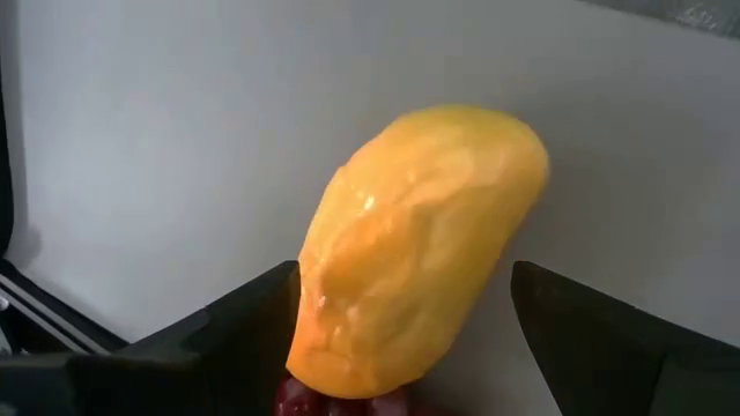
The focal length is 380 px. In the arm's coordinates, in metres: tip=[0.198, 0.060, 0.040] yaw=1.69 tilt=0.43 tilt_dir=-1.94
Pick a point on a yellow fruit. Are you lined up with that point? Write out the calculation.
Yellow fruit: at (417, 250)
Going straight down, the gripper lands at: (407, 276)
Error right in the picture ≈ 0.005 m
Error up in the picture ≈ 0.010 m
Picture right, in the arm's axes = (cos(yaw), sin(yaw)) = (cos(1.69), sin(1.69)) = (-0.119, 0.993)
Picture up, in the arm's axes = (-sin(yaw), cos(yaw)) = (-0.993, -0.119)
Move = error right · picture right + error up · picture up = 0.005 · (-0.119, 0.993) + 0.010 · (-0.993, -0.119) = (-0.011, 0.004) m
Target = tip + move = (0.198, 0.060) + (-0.011, 0.004) = (0.187, 0.064) m
Length of the move = √((-0.011)² + 0.004²) = 0.012 m
Lined up (within 0.02 m)? 0.012 < 0.02, so yes
